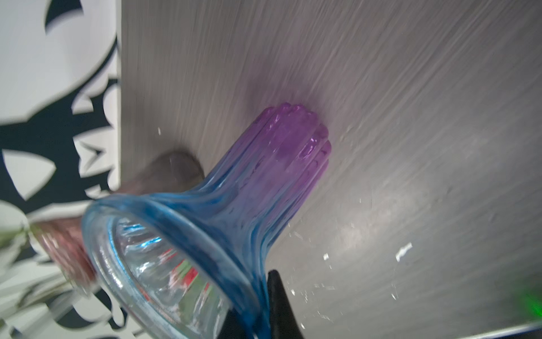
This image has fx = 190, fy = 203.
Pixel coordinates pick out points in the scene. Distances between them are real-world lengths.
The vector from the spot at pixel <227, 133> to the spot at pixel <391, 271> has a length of 33.1 cm.
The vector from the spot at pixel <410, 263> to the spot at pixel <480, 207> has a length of 11.1 cm.
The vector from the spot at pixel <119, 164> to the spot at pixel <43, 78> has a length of 24.9 cm.
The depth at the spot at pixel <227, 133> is 31.6 cm.
